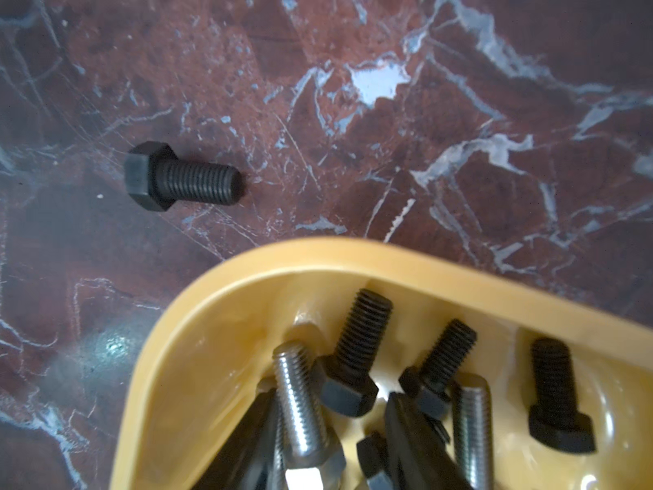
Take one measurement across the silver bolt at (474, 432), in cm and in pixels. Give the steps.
Physical size ≈ 1.3 cm
Edge pixels: (454, 433), (491, 432)
Size in pixels = sqrt((491 - 454)^2 + (433 - 432)^2) = 37 px
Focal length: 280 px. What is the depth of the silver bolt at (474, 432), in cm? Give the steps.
Distance = focal length * physical size / size in pixels = 280 * 1.3 / 37 = 9.8 cm
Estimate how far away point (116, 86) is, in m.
0.130
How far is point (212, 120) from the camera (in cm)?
12.2
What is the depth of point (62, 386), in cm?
15.8
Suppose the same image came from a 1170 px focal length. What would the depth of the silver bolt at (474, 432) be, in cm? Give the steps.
Distance = focal length * physical size / size in pixels = 1170 * 1.3 / 37 = 41.1 cm
